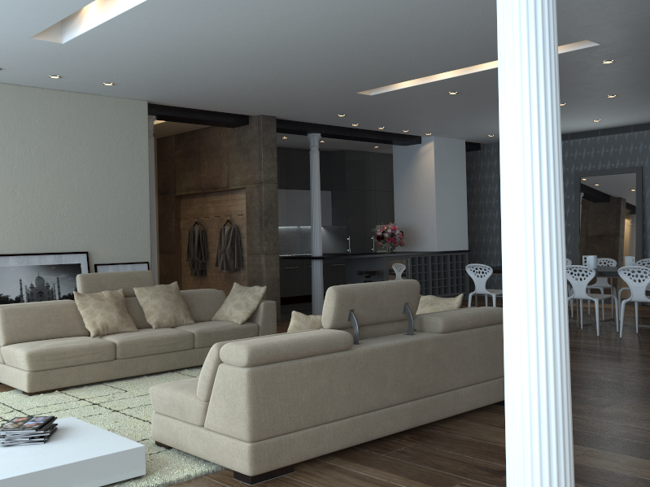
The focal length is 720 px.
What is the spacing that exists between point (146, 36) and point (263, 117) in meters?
4.12

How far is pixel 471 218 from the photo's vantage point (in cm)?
1446

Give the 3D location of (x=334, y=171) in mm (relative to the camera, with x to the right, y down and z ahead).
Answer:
(200, -1465, 14707)

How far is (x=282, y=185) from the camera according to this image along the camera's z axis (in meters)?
13.9

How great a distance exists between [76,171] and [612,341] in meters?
6.38

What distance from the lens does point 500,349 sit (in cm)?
511

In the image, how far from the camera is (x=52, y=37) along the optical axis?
626 cm

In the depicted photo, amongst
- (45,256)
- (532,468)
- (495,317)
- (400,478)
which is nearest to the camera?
(532,468)

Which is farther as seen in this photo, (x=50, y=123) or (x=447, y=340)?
(x=50, y=123)

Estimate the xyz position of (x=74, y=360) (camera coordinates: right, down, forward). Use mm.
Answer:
(-2088, 975, 6053)

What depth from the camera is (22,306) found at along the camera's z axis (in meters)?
6.44

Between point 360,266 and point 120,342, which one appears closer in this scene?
point 120,342

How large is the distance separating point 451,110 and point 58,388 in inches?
260

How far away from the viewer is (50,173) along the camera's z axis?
815 cm

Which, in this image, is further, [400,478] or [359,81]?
[359,81]

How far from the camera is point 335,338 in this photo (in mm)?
4039

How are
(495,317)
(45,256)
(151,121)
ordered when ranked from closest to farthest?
(495,317) < (45,256) < (151,121)

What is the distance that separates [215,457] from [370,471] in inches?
32.4

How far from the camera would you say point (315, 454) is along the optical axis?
3.92 meters

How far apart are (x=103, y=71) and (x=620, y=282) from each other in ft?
29.3

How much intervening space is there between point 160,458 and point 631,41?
5.54 m

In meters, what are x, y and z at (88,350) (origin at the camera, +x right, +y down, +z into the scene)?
(-2.00, 0.90, 6.14)

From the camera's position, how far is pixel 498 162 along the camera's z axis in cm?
1396
